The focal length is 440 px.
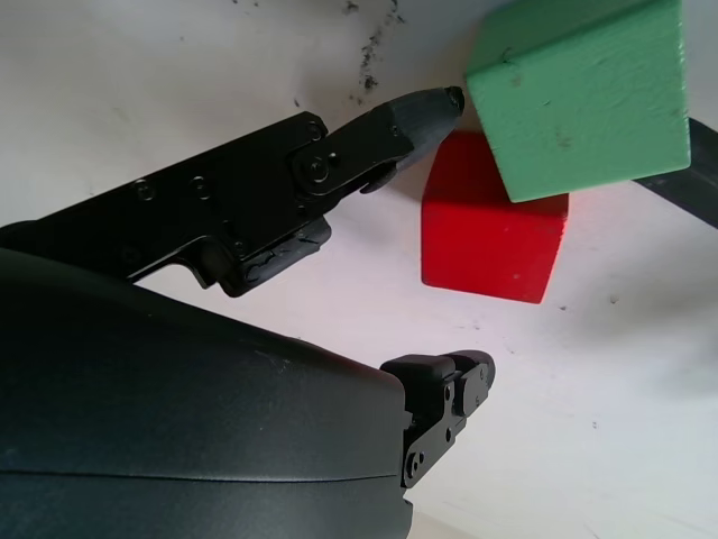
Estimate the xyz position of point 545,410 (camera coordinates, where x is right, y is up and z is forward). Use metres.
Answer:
(0.125, -0.098, 0.308)

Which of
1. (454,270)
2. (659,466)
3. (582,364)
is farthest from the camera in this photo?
(659,466)

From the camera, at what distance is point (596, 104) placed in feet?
0.37

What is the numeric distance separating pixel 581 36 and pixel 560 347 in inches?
7.62

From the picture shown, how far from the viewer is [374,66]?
176mm

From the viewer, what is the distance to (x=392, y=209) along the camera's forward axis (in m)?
0.23

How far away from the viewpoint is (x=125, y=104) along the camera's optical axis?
22.9 centimetres

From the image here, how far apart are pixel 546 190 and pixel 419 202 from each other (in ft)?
0.29

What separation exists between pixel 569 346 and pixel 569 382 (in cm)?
3.7

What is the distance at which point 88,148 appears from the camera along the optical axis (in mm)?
261

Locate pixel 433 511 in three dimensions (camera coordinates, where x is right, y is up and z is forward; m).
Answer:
(0.079, -0.293, 0.534)

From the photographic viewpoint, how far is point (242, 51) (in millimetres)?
188

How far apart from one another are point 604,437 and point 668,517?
136 millimetres

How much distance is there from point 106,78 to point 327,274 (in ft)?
0.51

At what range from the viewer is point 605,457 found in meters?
0.33

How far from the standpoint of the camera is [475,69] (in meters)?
0.12

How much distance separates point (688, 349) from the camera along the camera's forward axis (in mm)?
228

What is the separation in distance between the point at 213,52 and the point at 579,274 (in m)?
0.20

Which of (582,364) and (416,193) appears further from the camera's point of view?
(582,364)

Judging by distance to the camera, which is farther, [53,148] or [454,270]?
[53,148]

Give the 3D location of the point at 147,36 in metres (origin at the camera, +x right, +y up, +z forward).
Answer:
(-0.100, 0.106, 0.197)

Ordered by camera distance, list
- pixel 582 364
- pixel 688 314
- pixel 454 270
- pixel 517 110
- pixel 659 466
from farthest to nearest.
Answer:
pixel 659 466
pixel 582 364
pixel 688 314
pixel 454 270
pixel 517 110

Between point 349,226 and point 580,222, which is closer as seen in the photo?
point 580,222
